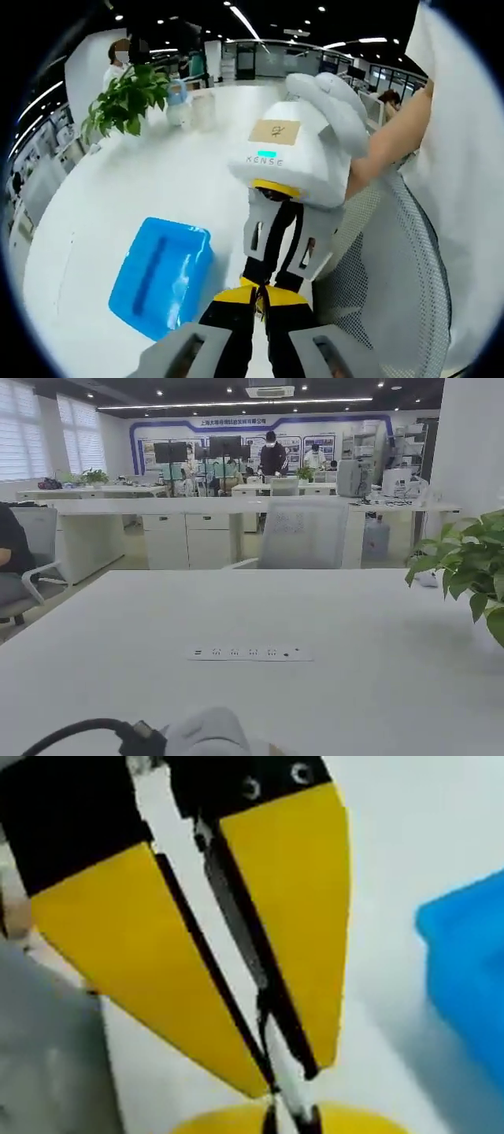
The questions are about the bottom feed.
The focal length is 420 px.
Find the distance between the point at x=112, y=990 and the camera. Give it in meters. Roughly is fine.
0.06 m
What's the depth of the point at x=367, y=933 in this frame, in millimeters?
254 mm
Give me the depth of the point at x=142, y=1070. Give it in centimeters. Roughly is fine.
22 cm
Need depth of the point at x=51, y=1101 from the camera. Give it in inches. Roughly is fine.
8 in
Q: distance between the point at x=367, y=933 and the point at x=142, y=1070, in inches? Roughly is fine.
6 in
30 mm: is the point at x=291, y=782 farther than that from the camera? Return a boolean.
True
